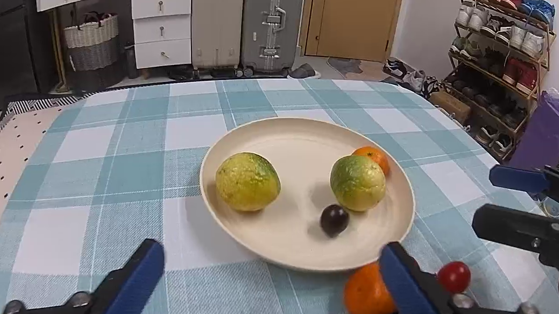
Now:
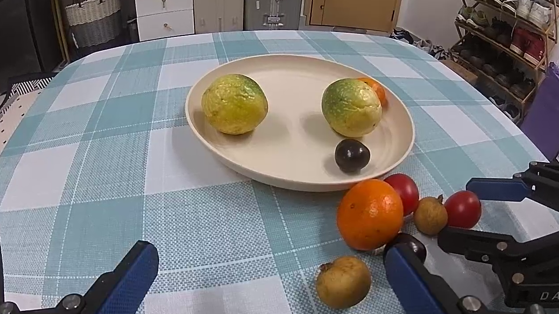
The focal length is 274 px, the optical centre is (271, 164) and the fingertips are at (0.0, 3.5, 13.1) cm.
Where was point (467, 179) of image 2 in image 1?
[460, 242]
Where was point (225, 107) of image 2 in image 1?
[240, 191]
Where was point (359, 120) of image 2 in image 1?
[365, 199]
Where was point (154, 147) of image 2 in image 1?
[169, 220]
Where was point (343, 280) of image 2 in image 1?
out of view
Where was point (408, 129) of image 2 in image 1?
[409, 199]
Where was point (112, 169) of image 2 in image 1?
[129, 241]
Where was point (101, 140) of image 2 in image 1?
[113, 206]
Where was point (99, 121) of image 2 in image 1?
[108, 182]
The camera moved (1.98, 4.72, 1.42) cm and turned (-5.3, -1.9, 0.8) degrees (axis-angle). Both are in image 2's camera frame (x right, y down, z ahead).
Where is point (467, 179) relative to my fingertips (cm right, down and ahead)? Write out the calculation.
Same point in image 1: (460, 242)
Lens distortion: too large to triangulate
Depth by eye: about 23.0 cm
Right of the camera: about 20.2 cm
Down from the camera: about 1.6 cm
From the fingertips = (right, down, depth) - fingertips = (20.2, 1.6, 23.0) - (0.0, 3.5, 13.1) = (20.2, -1.9, 9.9) cm
Between the fingers? no
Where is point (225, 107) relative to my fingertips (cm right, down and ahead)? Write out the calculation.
Same point in image 1: (240, 191)
Lens distortion: small
With the camera's turn undone = (240, 191) rotated by (5.3, 1.9, -0.8) degrees = (250, 166)
Parallax in y = 166 - 107 = 59 px
Pixels from centre = 166 - 164 = 2 px
Depth = (focal length * move down - pixels from centre * move ahead) / parallax = (274 * 4.72 - 2 * 1.42) / 59 = (1293.28 - 2.84) / 59 = 1290.44 / 59 = 21.9 cm
Right of the camera: about -3.8 cm
Down from the camera: about -4.7 cm
From the fingertips = (right, down, depth) - fingertips = (-3.8, -4.7, 21.9) - (0.0, 3.5, 13.1) = (-3.8, -8.2, 8.8) cm
Between the fingers? no
